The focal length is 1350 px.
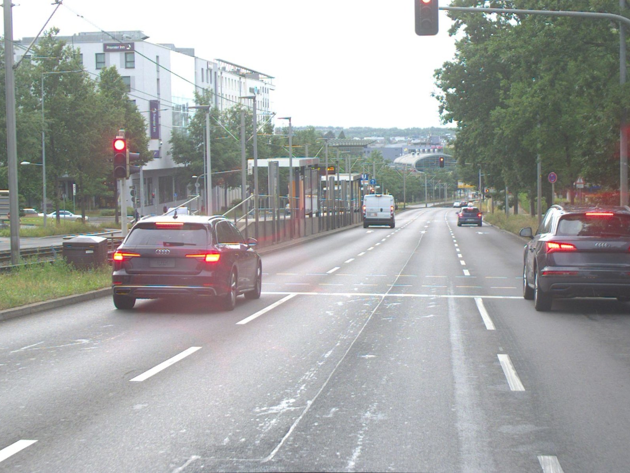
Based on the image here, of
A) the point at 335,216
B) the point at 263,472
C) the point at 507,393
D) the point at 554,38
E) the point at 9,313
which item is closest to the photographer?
the point at 263,472

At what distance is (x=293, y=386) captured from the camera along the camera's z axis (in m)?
11.7

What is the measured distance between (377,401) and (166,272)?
8901 mm

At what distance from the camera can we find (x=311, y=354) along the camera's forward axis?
14182mm

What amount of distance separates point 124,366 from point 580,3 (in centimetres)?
2483

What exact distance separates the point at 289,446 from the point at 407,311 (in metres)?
12.0

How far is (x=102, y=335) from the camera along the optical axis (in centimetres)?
1608

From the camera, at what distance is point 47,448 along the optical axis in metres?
8.65

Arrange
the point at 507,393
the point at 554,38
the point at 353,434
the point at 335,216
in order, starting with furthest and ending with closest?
the point at 335,216 → the point at 554,38 → the point at 507,393 → the point at 353,434

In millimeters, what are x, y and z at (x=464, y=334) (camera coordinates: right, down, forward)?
(1881, 1222, 16976)

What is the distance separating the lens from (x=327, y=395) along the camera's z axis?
441 inches

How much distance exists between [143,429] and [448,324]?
9520mm

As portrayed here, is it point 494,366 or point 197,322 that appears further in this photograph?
point 197,322

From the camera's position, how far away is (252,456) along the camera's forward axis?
8.44 metres

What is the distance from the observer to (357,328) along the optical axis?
1770 cm

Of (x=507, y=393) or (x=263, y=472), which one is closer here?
(x=263, y=472)

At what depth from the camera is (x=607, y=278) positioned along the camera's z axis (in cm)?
2006

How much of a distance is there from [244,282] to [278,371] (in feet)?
21.9

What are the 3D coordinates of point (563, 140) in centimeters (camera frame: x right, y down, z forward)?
(1242, -479, 6748)

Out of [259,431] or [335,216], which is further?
[335,216]

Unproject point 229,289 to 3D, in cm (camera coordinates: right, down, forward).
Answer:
(-124, 76, 1954)

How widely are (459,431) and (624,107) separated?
24.7 m

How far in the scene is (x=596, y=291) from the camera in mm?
20094
